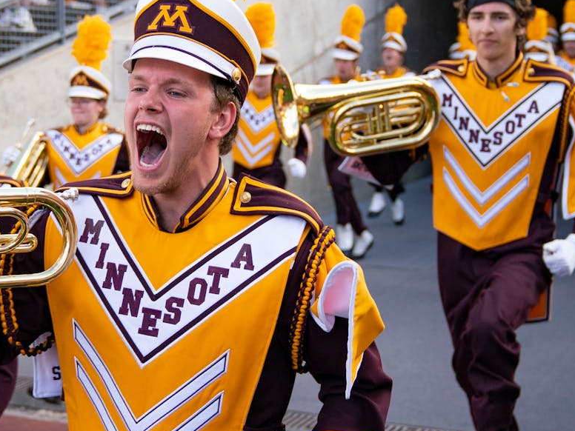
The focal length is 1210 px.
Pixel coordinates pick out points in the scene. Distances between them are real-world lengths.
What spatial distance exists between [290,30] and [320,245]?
11096mm

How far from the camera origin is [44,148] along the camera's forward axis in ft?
25.6

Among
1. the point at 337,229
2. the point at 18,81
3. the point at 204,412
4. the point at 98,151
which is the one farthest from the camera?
the point at 337,229

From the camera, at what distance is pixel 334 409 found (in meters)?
2.74

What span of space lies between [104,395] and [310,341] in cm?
49

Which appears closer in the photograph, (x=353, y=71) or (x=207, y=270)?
(x=207, y=270)

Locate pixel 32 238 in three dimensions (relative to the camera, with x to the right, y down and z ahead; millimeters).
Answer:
(-604, 54, 2860)

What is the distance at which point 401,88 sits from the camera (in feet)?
17.0

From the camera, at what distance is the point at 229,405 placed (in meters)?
2.72

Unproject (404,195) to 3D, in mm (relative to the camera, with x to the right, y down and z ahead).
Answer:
(1529, -267, 15841)

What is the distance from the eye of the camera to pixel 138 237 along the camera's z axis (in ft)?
9.21

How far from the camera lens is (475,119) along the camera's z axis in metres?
5.26

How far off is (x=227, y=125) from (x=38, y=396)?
0.86 metres

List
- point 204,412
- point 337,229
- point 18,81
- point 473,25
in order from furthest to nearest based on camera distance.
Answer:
point 337,229 > point 18,81 > point 473,25 > point 204,412

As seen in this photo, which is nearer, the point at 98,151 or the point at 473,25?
the point at 473,25

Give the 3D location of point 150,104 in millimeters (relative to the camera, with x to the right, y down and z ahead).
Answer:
(-306, -250, 2698)

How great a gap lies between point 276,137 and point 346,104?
5682 mm

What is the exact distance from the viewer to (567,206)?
5163mm

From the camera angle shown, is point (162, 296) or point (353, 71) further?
point (353, 71)

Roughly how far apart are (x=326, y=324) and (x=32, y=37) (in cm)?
796

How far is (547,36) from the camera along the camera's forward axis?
1686 cm

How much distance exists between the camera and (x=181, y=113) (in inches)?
107

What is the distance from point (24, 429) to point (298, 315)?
14.1 feet
